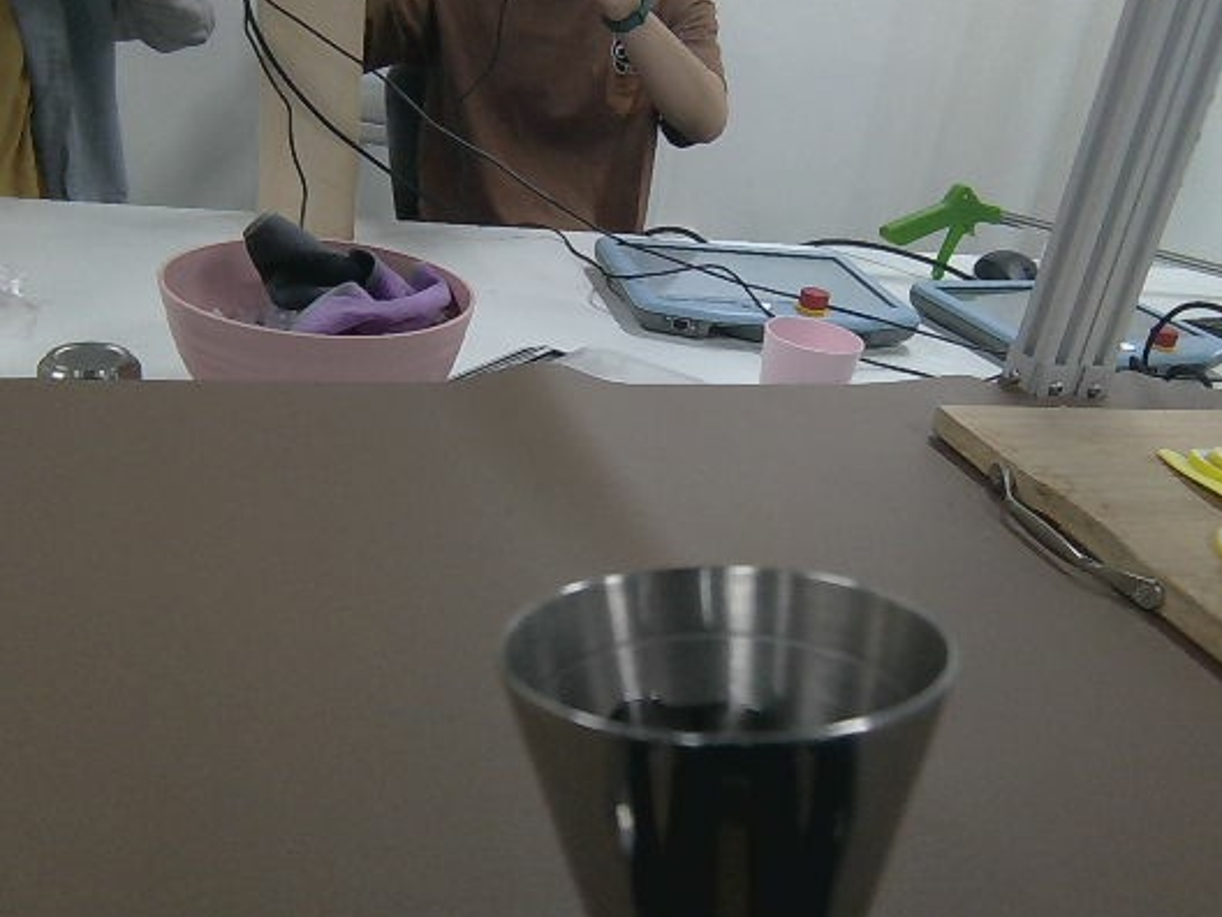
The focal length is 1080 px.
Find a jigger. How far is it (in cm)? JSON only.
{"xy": [646, 677], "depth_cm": 20.2}
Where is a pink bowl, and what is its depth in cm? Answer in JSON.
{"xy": [209, 283], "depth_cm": 71.5}
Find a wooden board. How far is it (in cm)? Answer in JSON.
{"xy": [1084, 464], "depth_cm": 56.0}
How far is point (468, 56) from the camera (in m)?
1.37
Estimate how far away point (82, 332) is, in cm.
79.6
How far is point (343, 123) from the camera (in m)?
1.05
